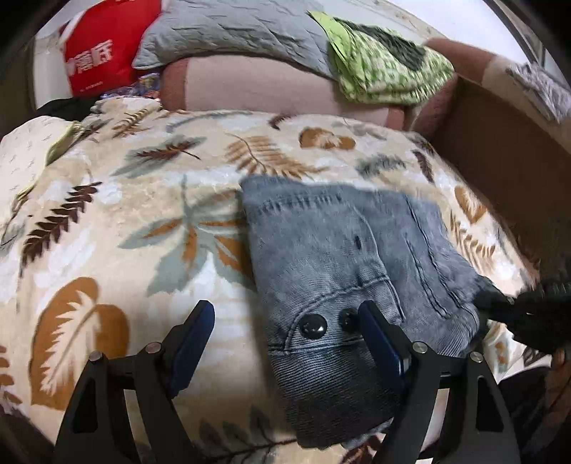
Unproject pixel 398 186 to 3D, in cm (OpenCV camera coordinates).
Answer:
(19.0, -9.7, 31.8)

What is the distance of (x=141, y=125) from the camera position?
372mm

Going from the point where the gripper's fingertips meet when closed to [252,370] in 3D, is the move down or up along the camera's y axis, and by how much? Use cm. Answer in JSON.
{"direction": "down", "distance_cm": 5.0}

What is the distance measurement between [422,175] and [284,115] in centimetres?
37.1

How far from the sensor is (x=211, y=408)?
10.5 centimetres

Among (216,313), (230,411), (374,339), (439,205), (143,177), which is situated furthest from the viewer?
(439,205)

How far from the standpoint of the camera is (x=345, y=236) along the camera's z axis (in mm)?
153

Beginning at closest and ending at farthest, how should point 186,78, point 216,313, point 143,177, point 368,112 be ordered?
point 216,313 → point 143,177 → point 186,78 → point 368,112

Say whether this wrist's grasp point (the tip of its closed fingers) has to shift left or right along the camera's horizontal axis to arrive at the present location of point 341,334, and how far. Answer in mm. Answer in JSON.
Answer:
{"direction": "right", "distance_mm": 32}

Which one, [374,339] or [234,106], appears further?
[234,106]

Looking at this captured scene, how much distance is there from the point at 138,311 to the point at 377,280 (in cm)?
17.6

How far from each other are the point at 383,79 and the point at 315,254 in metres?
0.587

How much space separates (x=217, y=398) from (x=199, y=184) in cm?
21.9

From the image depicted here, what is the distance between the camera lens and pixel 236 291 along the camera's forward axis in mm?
169

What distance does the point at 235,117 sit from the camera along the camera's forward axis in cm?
42.4

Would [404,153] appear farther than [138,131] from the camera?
Yes

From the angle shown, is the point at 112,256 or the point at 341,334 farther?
the point at 112,256

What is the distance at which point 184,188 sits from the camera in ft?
0.750

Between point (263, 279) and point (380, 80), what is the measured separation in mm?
608

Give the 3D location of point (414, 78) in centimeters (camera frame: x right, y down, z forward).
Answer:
(38.9, -50.0, 42.2)

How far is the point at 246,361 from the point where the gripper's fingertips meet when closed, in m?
0.051

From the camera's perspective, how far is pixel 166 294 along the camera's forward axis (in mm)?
152

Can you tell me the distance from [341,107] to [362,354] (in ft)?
2.142

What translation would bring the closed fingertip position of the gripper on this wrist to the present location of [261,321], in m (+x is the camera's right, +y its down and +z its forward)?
(-0.017, 0.022, 0.025)

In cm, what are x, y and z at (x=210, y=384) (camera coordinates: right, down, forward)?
(-4.9, 9.1, 11.6)

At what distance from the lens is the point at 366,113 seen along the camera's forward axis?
0.555m

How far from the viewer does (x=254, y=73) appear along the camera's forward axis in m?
0.455
